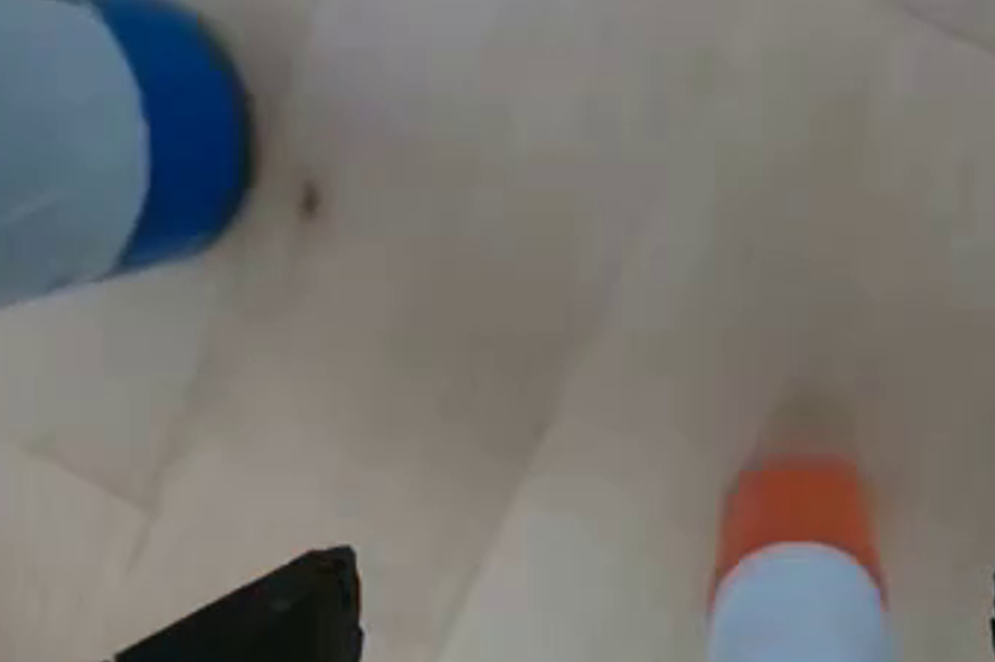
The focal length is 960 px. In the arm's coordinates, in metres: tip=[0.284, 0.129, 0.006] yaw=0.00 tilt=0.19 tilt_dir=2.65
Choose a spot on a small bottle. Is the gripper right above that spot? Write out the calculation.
Small bottle: at (799, 595)
Going straight down, the gripper lands at: (679, 518)
Gap right in the image ≈ 0.014 m
Gap up in the image ≈ 0.006 m (measured parallel to the ground, though from here the point appears below the landing spot)
Image right, in the arm's axes = (cos(yaw), sin(yaw)) = (cos(0.00), sin(0.00)) = (1.000, 0.000)
Image up, in the arm's axes = (-sin(yaw), cos(yaw)) = (0.000, 1.000)
Move = gap right × image right + gap up × image up = 0.014 × (1.000, 0.000) + 0.006 × (0.000, 1.000) = (0.014, 0.006) m
Target = tip + move = (0.284, 0.129) + (0.014, 0.006) = (0.298, 0.135) m
Length of the move = √(0.014² + 0.006²) = 0.015 m
Lined up (within 0.02 m)? 0.015 < 0.02, so yes
